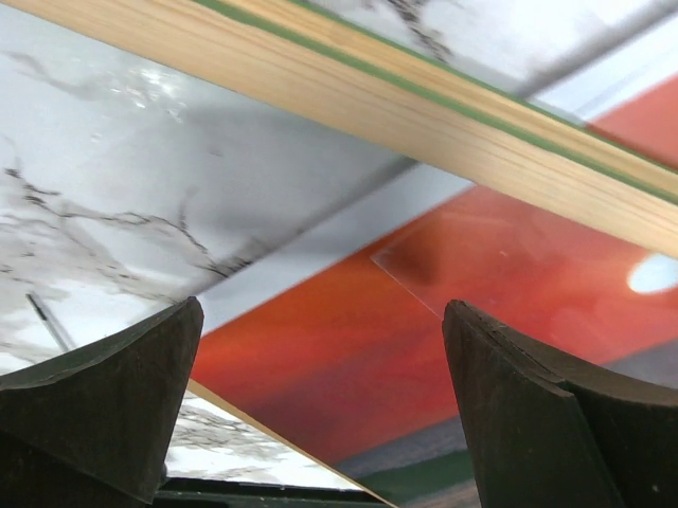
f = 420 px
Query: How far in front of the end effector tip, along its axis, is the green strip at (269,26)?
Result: 0.018 m.
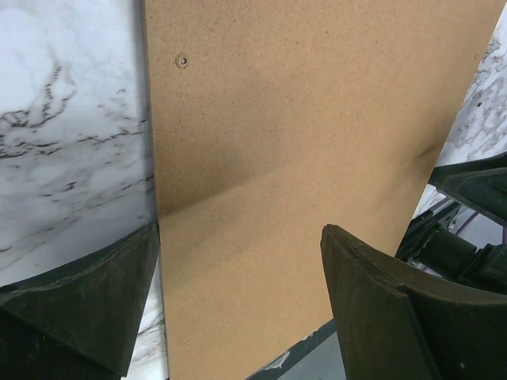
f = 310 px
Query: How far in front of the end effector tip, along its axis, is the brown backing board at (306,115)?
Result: 0.065 m.
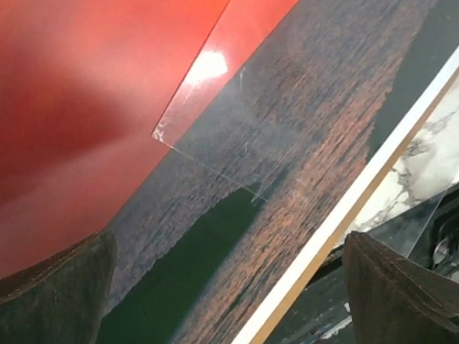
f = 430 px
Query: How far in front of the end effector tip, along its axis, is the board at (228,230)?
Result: 0.060 m.
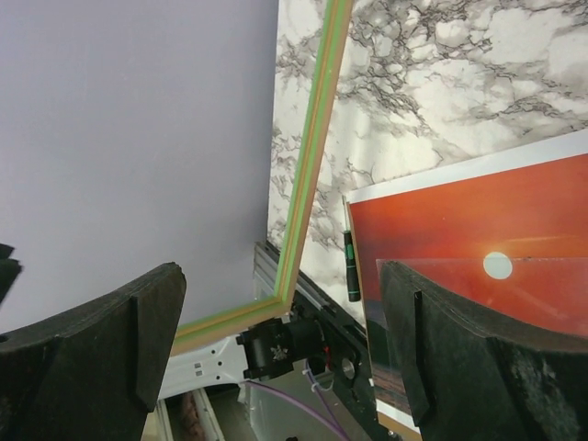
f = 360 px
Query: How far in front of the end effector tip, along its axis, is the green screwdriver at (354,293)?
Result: 0.160 m.
